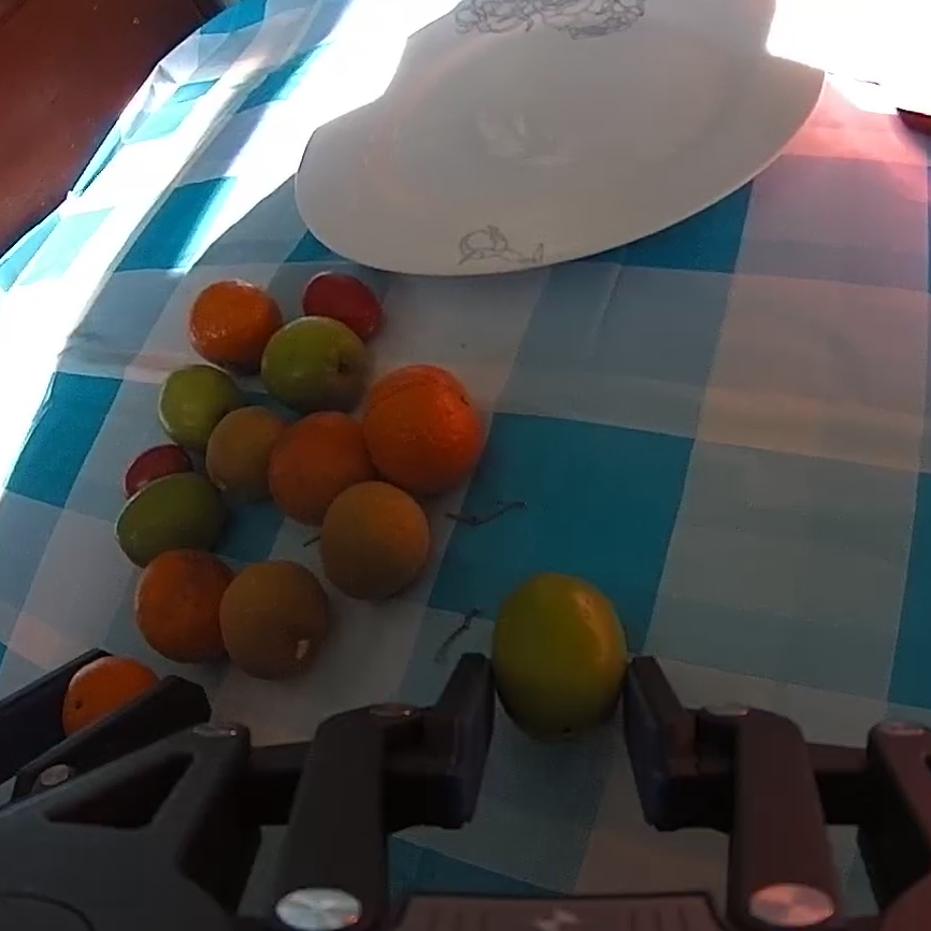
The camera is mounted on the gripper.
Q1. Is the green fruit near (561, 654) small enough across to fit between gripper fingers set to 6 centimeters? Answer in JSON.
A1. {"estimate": true}

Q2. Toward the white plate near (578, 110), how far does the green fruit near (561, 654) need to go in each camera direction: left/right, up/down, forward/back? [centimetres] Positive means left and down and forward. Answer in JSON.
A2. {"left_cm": -0.8, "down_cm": -16.8, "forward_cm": 13.7}

